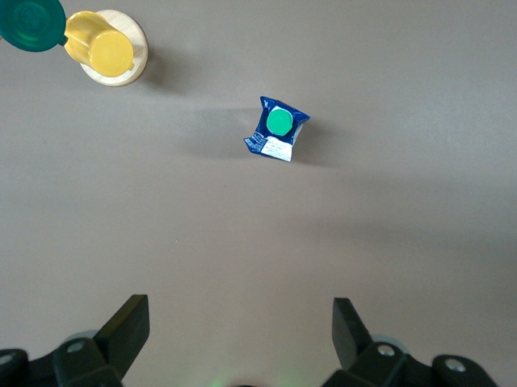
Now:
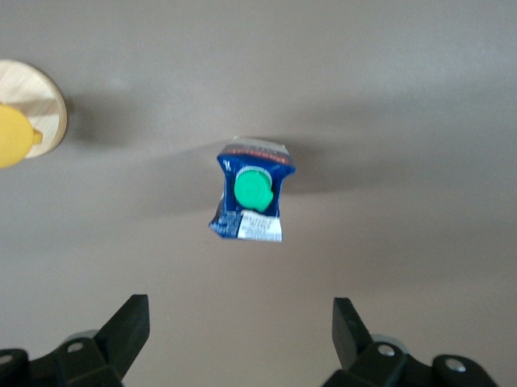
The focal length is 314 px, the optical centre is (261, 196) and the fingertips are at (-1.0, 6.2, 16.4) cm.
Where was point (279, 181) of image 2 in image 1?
[297, 121]
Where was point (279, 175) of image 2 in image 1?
[298, 118]
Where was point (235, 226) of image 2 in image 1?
[261, 145]
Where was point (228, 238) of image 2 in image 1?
[254, 152]
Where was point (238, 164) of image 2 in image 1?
[273, 104]
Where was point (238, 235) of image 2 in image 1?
[261, 151]
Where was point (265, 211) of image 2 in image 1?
[284, 136]
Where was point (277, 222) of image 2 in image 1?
[289, 148]
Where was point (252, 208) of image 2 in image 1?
[275, 134]
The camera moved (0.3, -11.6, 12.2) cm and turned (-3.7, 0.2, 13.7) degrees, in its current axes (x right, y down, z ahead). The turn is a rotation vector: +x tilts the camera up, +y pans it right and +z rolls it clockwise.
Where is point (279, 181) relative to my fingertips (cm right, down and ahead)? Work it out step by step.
In image 1: (297, 121)
Lens distortion: small
Without the rotation = (297, 121) rotated by (3.7, -0.2, -13.7) degrees = (275, 93)
Shift in y = 93 - 181 = -88 px
Pixels from centre = 93 - 196 = -103 px
Depth = (focal length × move down - pixels from centre × move ahead) / shift = (314 × (-11.6) - (-103) × 12.2) / (-88) = (-3642.4 - (-1256.6)) / (-88) = -2385.8 / (-88) = 27.1 cm
Right of the camera = (x - centre x) × depth / focal length = (279 - 261) × 27.1 / 314 = 1.6 cm
Down from the camera = (y - centre y) × depth / focal length = (181 - 196) × 27.1 / 314 = -1.3 cm
Offset = (right, down, depth) - fingertips = (1.6, -1.3, 27.1) - (-1.0, 6.2, 16.4) = (2.6, -7.5, 10.7) cm
Between the fingers? no
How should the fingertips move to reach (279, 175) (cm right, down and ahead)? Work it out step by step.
In image 1: (298, 118)
Lens distortion: small
Without the rotation = (298, 118) rotated by (3.7, -0.2, -13.7) degrees = (275, 90)
Shift in y = 90 - 175 = -85 px
Pixels from centre = 90 - 196 = -106 px
Depth = (focal length × move down - pixels from centre × move ahead) / shift = (314 × (-11.6) - (-106) × 12.2) / (-85) = (-3642.4 - (-1293.2)) / (-85) = -2349.2 / (-85) = 27.6 cm
Right of the camera = (x - centre x) × depth / focal length = (279 - 261) × 27.6 / 314 = 1.6 cm
Down from the camera = (y - centre y) × depth / focal length = (175 - 196) × 27.6 / 314 = -1.8 cm
Offset = (right, down, depth) - fingertips = (1.6, -1.8, 27.6) - (-1.0, 6.2, 16.4) = (2.6, -8.0, 11.2) cm
Between the fingers? no
